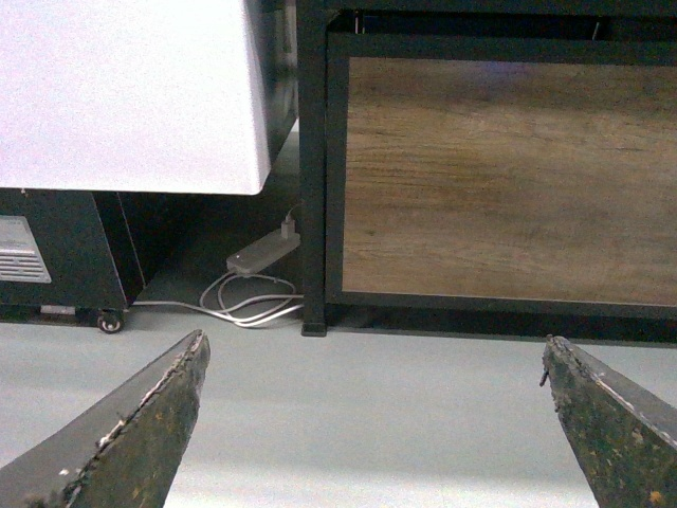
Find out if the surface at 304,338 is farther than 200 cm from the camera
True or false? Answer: False.
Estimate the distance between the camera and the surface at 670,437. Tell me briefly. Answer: The surface at 670,437 sits 6.7 cm from the camera.
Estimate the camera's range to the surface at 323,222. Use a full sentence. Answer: The surface at 323,222 lies at roughly 72.9 cm from the camera.
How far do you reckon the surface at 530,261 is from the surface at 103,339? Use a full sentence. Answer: The actual distance between the surface at 530,261 and the surface at 103,339 is close to 85.6 cm.
